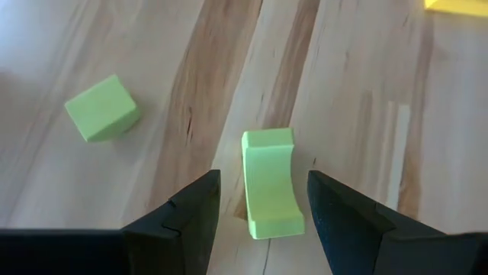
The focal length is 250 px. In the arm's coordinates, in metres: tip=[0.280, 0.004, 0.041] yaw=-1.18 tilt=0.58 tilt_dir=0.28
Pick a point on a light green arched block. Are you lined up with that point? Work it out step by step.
Light green arched block: at (268, 183)
Going straight down, the gripper lands at: (258, 186)
Error right in the picture ≈ 0.005 m
Error up in the picture ≈ 0.002 m
Picture right, in the arm's axes = (cos(yaw), sin(yaw)) = (cos(-1.18), sin(-1.18)) = (0.381, -0.925)
Picture up, in the arm's axes = (-sin(yaw), cos(yaw)) = (0.925, 0.381)
Move = error right × picture right + error up × picture up = 0.005 × (0.381, -0.925) + 0.002 × (0.925, 0.381) = (0.004, -0.004) m
Target = tip + move = (0.280, 0.004) + (0.004, -0.004) = (0.284, 0.000) m
Distance to move = √(0.004² + (-0.004)²) = 0.006 m
Lined up (within 0.02 m)? 0.006 < 0.02, so yes
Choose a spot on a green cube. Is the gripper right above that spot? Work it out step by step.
Green cube: at (101, 108)
Going straight down, the gripper lands at: (258, 186)
Error right in the picture ≈ -0.097 m
Error up in the picture ≈ 0.048 m
Picture right, in the arm's axes = (cos(yaw), sin(yaw)) = (cos(-1.18), sin(-1.18)) = (0.381, -0.925)
Picture up, in the arm's axes = (-sin(yaw), cos(yaw)) = (0.925, 0.381)
Move = error right × picture right + error up × picture up = -0.097 × (0.381, -0.925) + 0.048 × (0.925, 0.381) = (0.007, 0.108) m
Target = tip + move = (0.280, 0.004) + (0.007, 0.108) = (0.287, 0.112) m
Distance to move = √(0.007² + 0.108²) = 0.108 m
Lined up (within 0.02 m)? 0.108 ≥ 0.02, so no
